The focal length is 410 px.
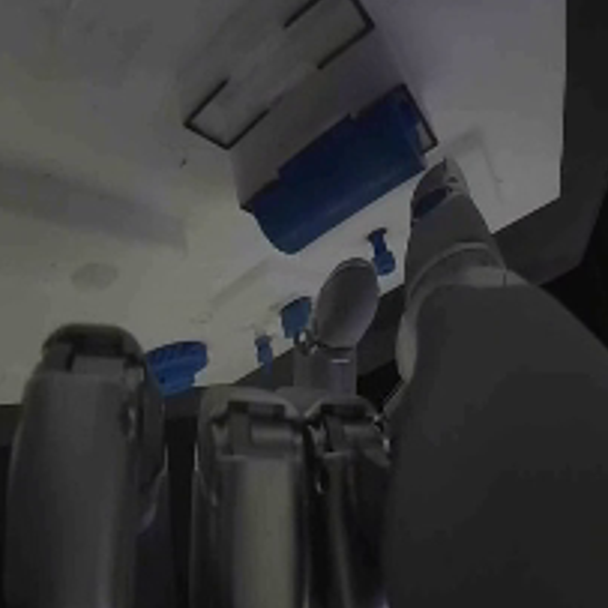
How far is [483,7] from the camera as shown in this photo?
119 mm

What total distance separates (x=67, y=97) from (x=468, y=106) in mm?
155

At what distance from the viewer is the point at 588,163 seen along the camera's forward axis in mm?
256

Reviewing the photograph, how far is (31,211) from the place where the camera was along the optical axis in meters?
0.119

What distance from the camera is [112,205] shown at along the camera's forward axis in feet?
0.483

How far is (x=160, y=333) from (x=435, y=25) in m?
0.226

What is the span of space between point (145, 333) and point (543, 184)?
0.294 meters

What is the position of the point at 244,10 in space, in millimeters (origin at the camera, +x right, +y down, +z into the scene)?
(-19, -65, 103)

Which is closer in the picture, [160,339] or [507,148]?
[507,148]

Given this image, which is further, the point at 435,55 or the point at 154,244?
the point at 154,244

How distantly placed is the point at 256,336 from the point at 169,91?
0.229 m

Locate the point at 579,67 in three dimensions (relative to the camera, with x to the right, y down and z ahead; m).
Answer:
(0.128, -0.097, 0.154)

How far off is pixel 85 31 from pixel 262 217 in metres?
0.075

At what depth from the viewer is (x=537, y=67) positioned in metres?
0.150

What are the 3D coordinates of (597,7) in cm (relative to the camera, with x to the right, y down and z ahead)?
(11.5, -10.4, 12.3)

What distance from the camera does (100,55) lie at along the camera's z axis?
0.323 ft

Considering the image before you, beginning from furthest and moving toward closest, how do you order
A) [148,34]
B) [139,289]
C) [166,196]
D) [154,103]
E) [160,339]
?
[160,339]
[139,289]
[166,196]
[154,103]
[148,34]

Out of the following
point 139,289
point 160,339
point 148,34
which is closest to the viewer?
point 148,34

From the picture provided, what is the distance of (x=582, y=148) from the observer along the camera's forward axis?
0.232 meters

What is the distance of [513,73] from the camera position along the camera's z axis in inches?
5.94

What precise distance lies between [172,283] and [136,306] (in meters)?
0.024

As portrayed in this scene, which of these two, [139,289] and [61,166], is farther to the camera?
[139,289]

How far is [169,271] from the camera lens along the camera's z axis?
203mm
